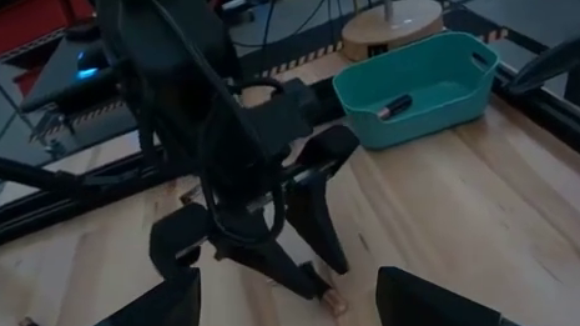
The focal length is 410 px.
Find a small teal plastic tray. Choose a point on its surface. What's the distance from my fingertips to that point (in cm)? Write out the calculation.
Where the fingertips would meet: at (286, 281), depth ≈ 10.9 cm
Small teal plastic tray: at (438, 70), depth ≈ 47.3 cm
Forward = object depth - fingertip depth = 47.3 - 10.9 = 36.4 cm
Right of the fingertips ≈ 21.4 cm
Down from the fingertips ≈ -18.4 cm
Straight-line distance = sqrt(forward^2 + right^2 + down^2) = sqrt(36.4^2 + 21.4^2 + (-18.4)^2) = 46.1 cm
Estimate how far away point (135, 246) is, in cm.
46.8
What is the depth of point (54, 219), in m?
0.557
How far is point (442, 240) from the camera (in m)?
0.338
